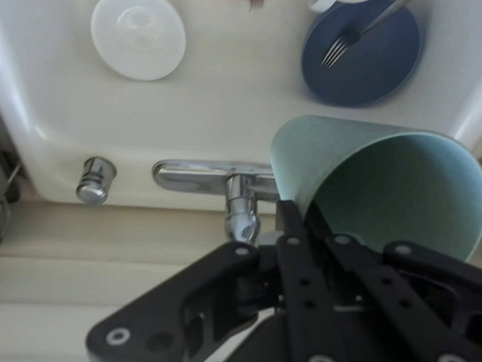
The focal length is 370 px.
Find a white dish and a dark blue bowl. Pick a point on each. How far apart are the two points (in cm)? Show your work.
White dish: at (137, 40), depth ~ 57.0 cm
Dark blue bowl: at (369, 72), depth ~ 63.3 cm
Difference across the image ~ 38.3 cm
Depth difference = 63.3 - 57.0 = 6.3 cm
Total distance = sqrt(difference across the image**2 + depth difference**2) = sqrt(38.3**2 + 6.3**2) = 38.8 cm
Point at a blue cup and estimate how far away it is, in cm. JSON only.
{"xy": [388, 189], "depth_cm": 21.8}
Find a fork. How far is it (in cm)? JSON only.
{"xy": [342, 47], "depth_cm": 59.9}
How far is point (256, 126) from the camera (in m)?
0.702
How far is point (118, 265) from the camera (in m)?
0.688
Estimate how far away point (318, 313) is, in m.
0.085
